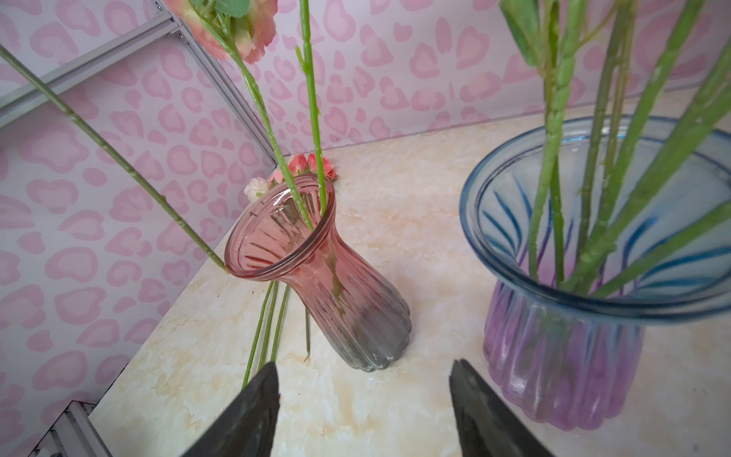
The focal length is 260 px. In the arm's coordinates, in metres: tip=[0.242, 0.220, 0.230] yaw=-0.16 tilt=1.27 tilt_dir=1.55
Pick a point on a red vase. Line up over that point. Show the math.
Red vase: pixel (356, 305)
Where the gripper would land: (459, 448)
Gap right in the picture: about -0.052 m
Gap up in the picture: about 0.093 m
Picture right, in the arm's axes = (cos(yaw), sin(yaw)) = (cos(-0.16), sin(-0.16)) = (0.987, -0.159)
Picture up, in the arm's axes = (-sin(yaw), cos(yaw)) = (0.159, 0.987)
Move = gap right * picture right + gap up * picture up = -0.052 * (0.987, -0.159) + 0.093 * (0.159, 0.987) = (-0.037, 0.100) m
Target = tip + move = (0.242, 0.220) + (-0.037, 0.100) = (0.205, 0.320) m
Distance to move = sqrt((-0.037)^2 + 0.100^2) = 0.107 m
Lined up to begin with (within 0.02 m)? 0.107 >= 0.02, so no
